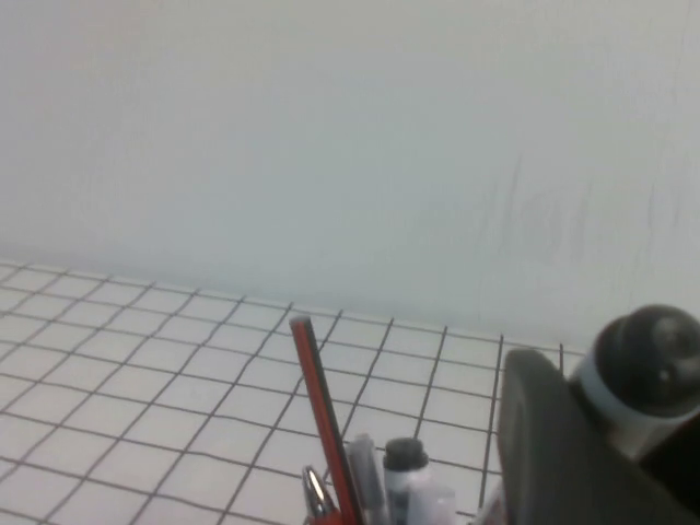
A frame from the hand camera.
(1) whats closer to the camera the point at column 498, row 370 or the point at column 139, row 218
Solution: the point at column 498, row 370
(2) Let me know the depth of the point at column 270, row 267. [cm]
Solution: around 61.5 cm
(3) In this picture, how far from the camera is the point at column 121, row 188? [cm]
Solution: around 62.3 cm
(4) What's the range from the camera to the point at column 146, row 44? [cm]
Solution: around 55.2 cm
(5) I want to know how far the point at column 375, row 314 is from the point at column 139, row 218. [cm]
Solution: around 24.3 cm
(6) Measure how far the point at column 121, row 188 and the point at column 116, row 178 are from each other. [cm]
Solution: around 1.0 cm
(7) depth of the point at column 116, row 178
[cm]
Solution: around 62.0 cm
(8) Kindly provide the distance between the point at column 498, row 370 and the point at column 146, row 44. [cm]
Solution: around 39.4 cm
